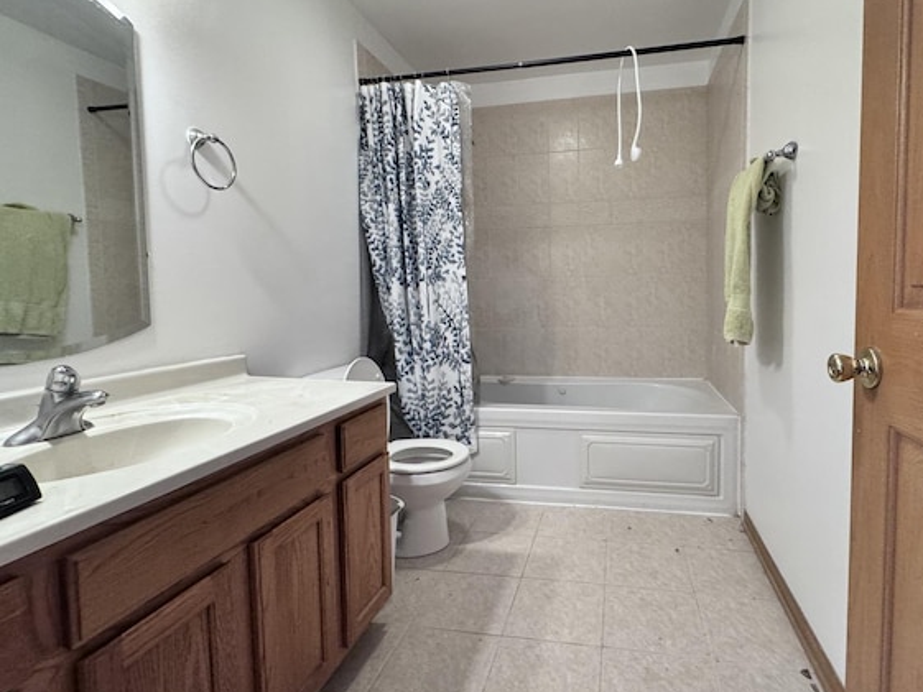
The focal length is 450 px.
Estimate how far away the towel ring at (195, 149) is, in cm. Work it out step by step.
Opposite edges: (211, 133), (211, 190)
Actual size ≈ 17.1 cm
Size in pixels = 190 − 133 = 57 px
Distance from the camera = focal length × actual size ÷ size in pixels = 450 × 17.1 ÷ 57 = 135.0 cm
